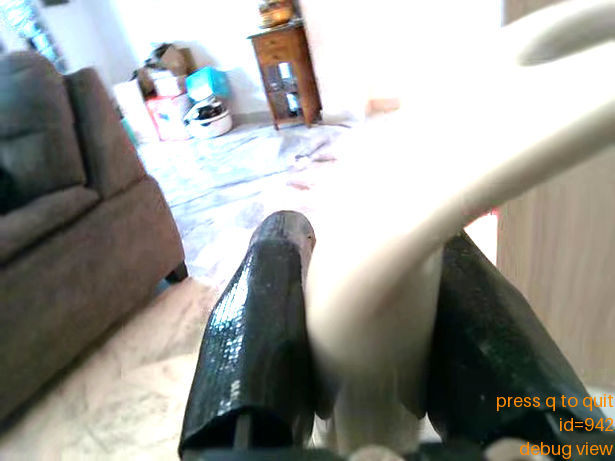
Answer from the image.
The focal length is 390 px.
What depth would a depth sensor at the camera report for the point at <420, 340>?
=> 6.5 cm
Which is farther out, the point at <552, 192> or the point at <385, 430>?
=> the point at <552, 192>
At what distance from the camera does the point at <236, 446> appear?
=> 7.0 cm
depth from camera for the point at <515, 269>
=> 74.3 cm
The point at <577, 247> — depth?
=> 65.3 cm
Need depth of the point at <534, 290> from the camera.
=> 74.9 cm
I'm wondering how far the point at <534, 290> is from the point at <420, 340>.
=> 81.2 cm
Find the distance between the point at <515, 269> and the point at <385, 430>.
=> 77.8 cm
